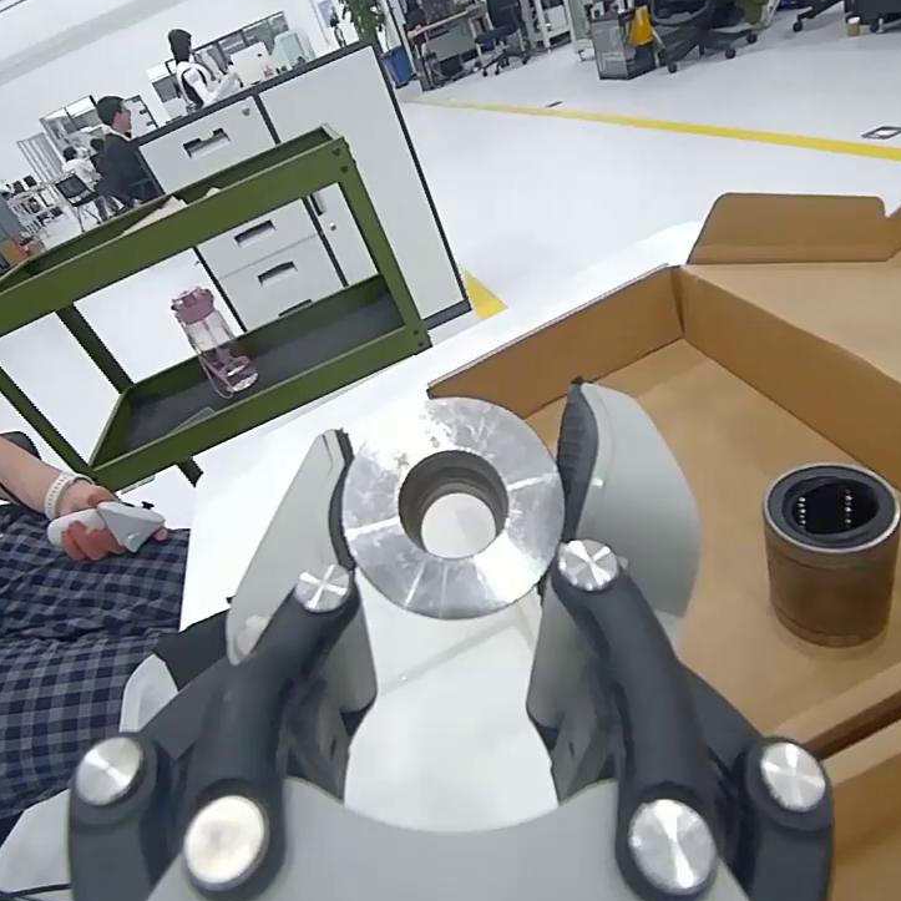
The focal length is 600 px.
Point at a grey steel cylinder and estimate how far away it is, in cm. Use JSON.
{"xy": [821, 580], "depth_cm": 23.9}
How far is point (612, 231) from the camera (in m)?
2.193
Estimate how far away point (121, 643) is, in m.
0.564
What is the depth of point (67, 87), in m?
5.448
